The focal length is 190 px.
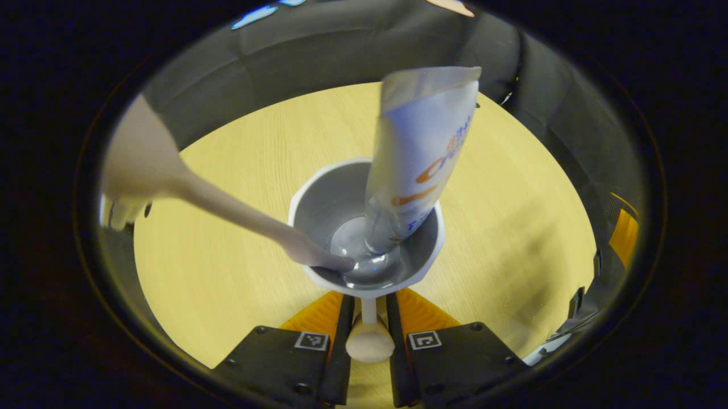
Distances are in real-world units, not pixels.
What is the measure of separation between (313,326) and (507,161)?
397mm

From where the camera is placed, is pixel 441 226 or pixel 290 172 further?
pixel 290 172

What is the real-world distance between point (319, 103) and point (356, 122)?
0.396 feet

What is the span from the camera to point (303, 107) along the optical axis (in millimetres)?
312

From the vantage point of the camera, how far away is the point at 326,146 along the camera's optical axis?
0.854ft

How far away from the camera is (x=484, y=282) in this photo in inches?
7.06

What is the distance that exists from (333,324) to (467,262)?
180mm

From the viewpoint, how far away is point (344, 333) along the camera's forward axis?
7.2cm

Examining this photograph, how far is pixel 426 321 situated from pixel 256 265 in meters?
0.200

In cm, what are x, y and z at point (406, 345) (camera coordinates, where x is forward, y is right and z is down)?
(6.0, 1.9, 7.2)

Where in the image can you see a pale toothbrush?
(227, 207)

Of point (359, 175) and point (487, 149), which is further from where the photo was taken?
point (487, 149)

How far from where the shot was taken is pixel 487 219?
0.214 metres

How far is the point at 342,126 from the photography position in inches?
11.06

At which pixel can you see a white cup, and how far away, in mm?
(307, 196), 92 mm

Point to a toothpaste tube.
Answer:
[424, 147]

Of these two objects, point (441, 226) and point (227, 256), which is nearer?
point (441, 226)

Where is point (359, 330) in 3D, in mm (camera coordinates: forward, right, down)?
(74, -3, 70)

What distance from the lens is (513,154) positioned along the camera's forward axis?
26.9 centimetres

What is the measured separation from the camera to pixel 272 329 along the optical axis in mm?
63
